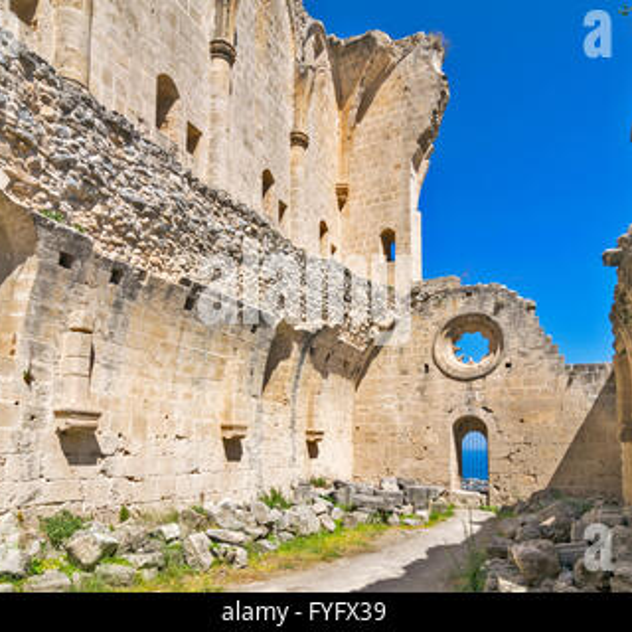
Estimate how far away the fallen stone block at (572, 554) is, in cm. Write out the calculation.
Opposite edges: (554, 547), (586, 547)
Real size: about 27.5 cm
Size in pixels = 586 - 554 = 32 px
Focal length: about 700 px
Depth = focal length * real size / size in pixels = 700 * 27.5 / 32 = 601.6 cm
